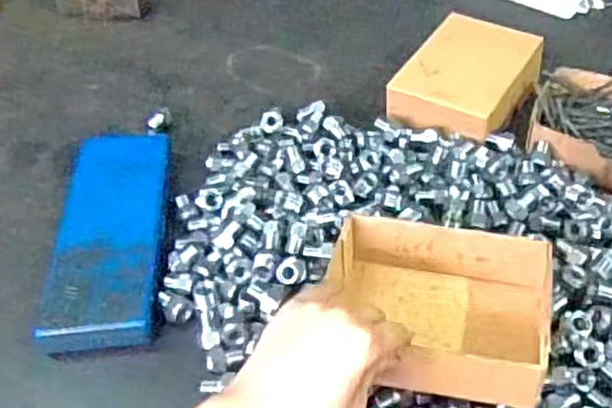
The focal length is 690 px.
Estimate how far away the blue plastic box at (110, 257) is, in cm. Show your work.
Edge pixels: (116, 135), (91, 350)
Physical span: about 19.4 cm
Span in pixels = sqrt((116 - 91)^2 + (350 - 135)^2) = 216 px
Distance = focal length * physical span / span in pixels = 690 * 19.4 / 216 = 62.0 cm
